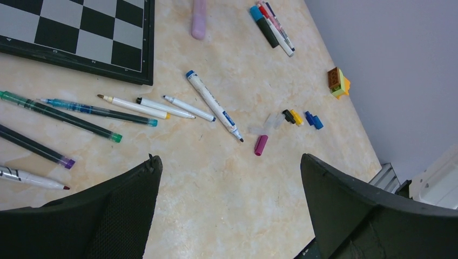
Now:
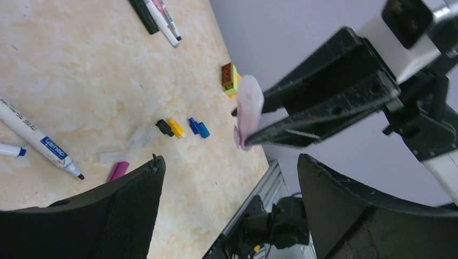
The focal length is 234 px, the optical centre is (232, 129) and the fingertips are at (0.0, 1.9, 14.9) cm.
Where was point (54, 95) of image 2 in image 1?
[224, 87]
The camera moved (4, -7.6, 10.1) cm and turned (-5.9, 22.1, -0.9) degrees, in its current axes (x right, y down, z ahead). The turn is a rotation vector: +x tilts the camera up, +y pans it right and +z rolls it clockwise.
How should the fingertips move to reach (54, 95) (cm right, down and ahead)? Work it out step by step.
In image 1: (224, 87)
Lens distortion: small
Corrected for the turn = (224, 87) rotated by (5.9, -22.1, 0.9) degrees = (127, 55)
Parallax in x = 127 - 54 = 73 px
Pixels from centre = 127 - 232 = -105 px
Depth = (focal length * move right - pixels from centre * move ahead) / parallax = (234 * 4 - (-105) * 10.1) / 73 = (936 - (-1060.5)) / 73 = 1996.5 / 73 = 27.3 cm
Right of the camera ~ -21.0 cm
Down from the camera ~ -4.1 cm
Offset = (right, down, depth) - fingertips = (-21.0, -4.1, 27.3) - (0.0, 1.9, 14.9) = (-21.0, -6.0, 12.4) cm
Is that point where the fingertips would close? no
